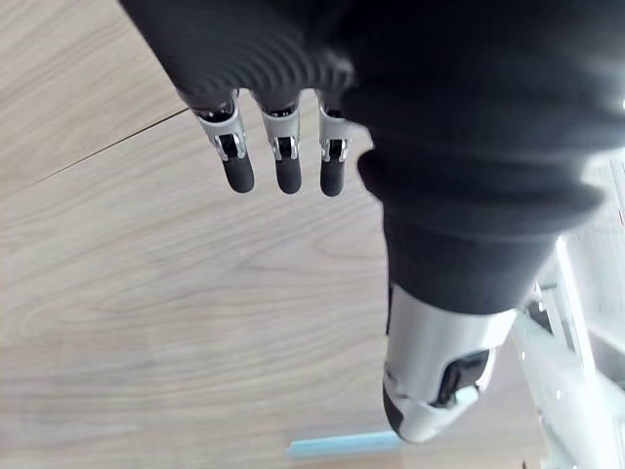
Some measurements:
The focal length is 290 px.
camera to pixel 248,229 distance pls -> 36.7 cm
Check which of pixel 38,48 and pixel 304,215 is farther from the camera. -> Pixel 38,48
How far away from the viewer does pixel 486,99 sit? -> 4.3 cm
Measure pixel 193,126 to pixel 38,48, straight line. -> 28.3 cm
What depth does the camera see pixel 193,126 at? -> 37.1 cm
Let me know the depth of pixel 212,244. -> 37.8 cm
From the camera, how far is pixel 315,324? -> 35.8 cm
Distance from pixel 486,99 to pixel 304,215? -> 31.0 cm
